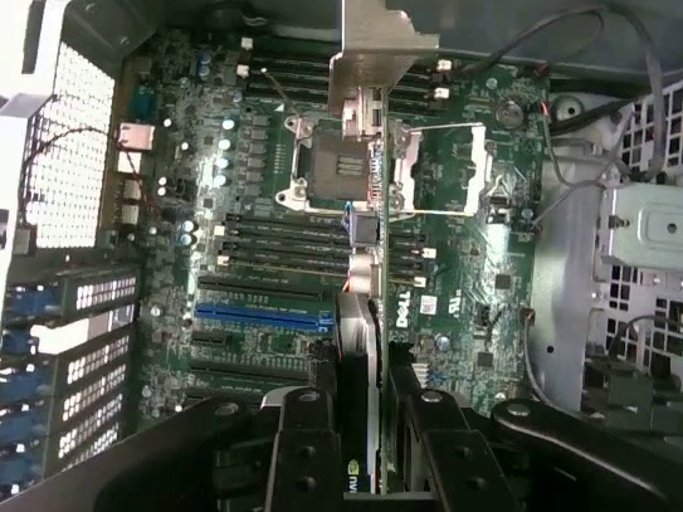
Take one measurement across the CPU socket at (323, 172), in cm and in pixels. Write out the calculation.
Real size ≈ 6.8 cm
Endpoints: (319, 213), (330, 121)
Size in the image = √((330 - 319)² + (213 - 121)²) = 93 px
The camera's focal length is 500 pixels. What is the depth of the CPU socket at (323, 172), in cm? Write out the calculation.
Distance = focal length × real size / size in the image = 500 × 6.8 / 93 = 36.6 cm
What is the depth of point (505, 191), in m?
0.366
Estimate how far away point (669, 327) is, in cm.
30.4
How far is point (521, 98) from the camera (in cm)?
37.0
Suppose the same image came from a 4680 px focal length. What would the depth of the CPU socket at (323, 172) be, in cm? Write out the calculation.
Distance = focal length × real size / size in the image = 4680 × 6.8 / 93 = 342.2 cm
